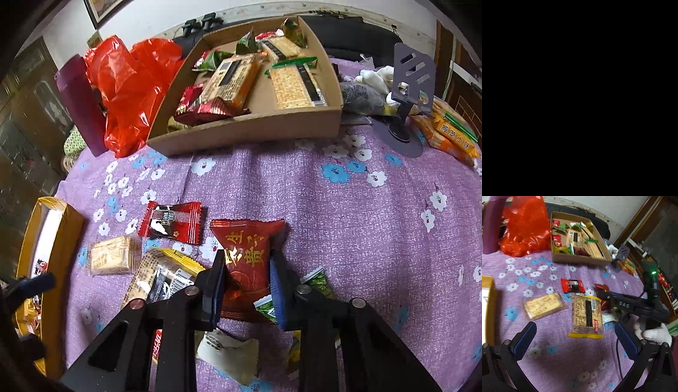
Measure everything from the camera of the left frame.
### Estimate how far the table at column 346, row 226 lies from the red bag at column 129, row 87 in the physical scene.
approx. 314 millimetres

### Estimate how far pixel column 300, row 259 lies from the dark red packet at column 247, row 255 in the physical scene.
approx. 43 millimetres

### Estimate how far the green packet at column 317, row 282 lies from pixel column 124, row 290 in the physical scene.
approx. 172 millimetres

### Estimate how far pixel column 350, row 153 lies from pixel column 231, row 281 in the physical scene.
approx. 162 millimetres

